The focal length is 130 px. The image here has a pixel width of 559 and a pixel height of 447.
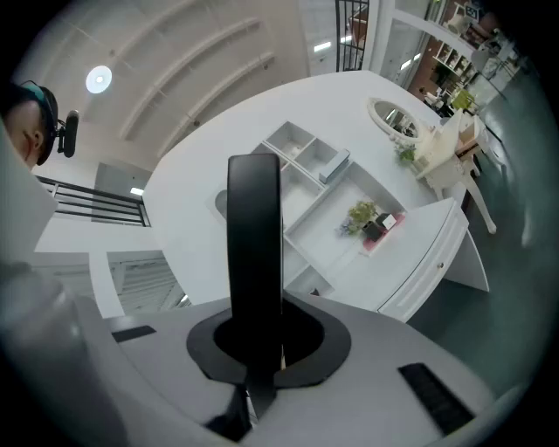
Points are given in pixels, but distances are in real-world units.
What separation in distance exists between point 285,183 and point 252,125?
91.2cm

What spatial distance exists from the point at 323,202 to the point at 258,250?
3.527 feet

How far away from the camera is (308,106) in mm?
1178

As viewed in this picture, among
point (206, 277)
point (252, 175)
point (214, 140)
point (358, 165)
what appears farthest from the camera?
point (214, 140)

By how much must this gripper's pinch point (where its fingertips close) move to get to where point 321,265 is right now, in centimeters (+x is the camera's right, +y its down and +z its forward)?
(35.2, 27.7, 90.0)

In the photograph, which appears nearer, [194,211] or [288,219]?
[288,219]

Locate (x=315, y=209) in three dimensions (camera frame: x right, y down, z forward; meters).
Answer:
(0.304, -0.130, 1.062)

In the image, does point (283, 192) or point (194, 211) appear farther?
point (194, 211)

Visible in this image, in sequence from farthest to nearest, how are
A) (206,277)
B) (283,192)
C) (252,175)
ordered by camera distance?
1. (206,277)
2. (283,192)
3. (252,175)

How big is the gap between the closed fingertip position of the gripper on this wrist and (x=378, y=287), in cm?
60.2

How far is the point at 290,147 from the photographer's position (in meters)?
1.161

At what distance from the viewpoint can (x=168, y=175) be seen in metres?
1.612

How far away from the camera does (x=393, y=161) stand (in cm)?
91.8

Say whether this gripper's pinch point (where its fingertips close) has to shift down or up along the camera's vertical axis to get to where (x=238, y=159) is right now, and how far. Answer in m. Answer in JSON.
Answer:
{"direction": "up", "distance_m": 0.089}

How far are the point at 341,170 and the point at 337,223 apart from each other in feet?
1.370

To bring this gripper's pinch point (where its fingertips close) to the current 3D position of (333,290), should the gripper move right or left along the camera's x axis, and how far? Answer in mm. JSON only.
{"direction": "right", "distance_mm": 369}

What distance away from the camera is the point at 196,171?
4.726 ft

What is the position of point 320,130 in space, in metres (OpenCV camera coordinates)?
(0.418, -0.936, 1.114)

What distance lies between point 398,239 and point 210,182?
1737mm

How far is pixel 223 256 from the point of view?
48.81 inches

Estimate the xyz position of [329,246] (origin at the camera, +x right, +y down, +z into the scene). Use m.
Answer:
(0.406, 0.174, 1.008)

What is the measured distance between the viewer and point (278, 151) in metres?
0.926

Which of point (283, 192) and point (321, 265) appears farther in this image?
point (283, 192)

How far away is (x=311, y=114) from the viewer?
1.157 metres

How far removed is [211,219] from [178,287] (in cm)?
293.5

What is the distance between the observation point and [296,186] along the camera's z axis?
3.668ft

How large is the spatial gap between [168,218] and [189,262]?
0.721 metres
